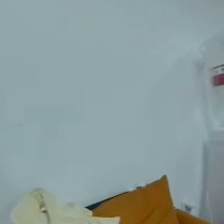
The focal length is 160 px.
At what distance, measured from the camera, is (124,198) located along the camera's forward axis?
537 millimetres

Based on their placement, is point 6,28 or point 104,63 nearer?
point 6,28

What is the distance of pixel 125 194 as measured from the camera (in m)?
0.561

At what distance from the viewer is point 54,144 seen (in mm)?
524

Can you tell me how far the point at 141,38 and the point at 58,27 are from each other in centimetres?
39.7

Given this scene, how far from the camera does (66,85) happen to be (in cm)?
57.5

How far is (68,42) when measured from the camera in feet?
1.978

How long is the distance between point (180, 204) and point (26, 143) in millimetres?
920

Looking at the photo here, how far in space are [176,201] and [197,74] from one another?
29.99 inches

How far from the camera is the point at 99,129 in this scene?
62.6 cm

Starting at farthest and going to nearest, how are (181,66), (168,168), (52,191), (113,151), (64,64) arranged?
(181,66)
(168,168)
(113,151)
(64,64)
(52,191)

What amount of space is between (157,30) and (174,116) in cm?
45.1

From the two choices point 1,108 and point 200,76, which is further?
point 200,76

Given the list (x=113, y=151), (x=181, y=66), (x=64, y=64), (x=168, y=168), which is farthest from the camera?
(x=181, y=66)

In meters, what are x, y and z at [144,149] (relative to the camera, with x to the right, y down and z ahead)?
(0.151, 0.161, 0.741)

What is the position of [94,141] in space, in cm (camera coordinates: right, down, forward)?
(-6.4, 11.0, 60.8)

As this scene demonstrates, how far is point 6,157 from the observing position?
0.431 m

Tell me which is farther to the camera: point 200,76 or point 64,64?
point 200,76

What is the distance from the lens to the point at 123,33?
2.468 feet

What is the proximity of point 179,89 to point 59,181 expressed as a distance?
2.512 ft

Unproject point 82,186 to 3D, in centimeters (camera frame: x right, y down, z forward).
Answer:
(-10.2, 27.9, 56.0)

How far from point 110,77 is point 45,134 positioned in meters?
0.341

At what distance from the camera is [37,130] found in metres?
0.498
